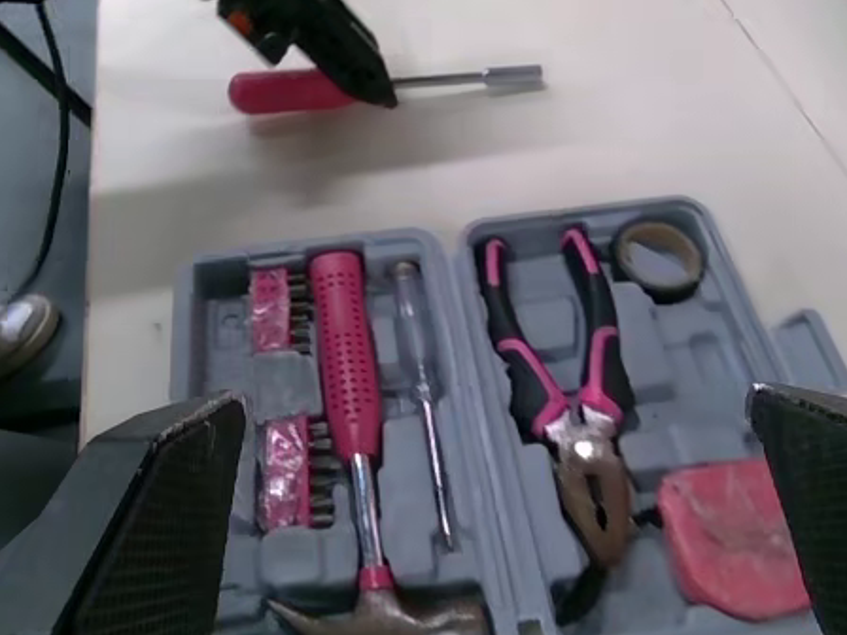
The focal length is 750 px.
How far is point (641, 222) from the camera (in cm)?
35.3
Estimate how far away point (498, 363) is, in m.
0.312
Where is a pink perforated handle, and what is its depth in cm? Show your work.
Pixel: (337, 274)
Endpoints: (320, 357), (373, 352)
Apparent span = sqrt((373 - 320)**2 + (357 - 352)**2) = 53 px
True span ~ 2.2 cm
Distance = focal length * true span / apparent span = 750 * 2.2 / 53 = 31.1 cm
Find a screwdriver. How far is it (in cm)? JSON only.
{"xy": [256, 91], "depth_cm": 39.9}
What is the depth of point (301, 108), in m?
0.408
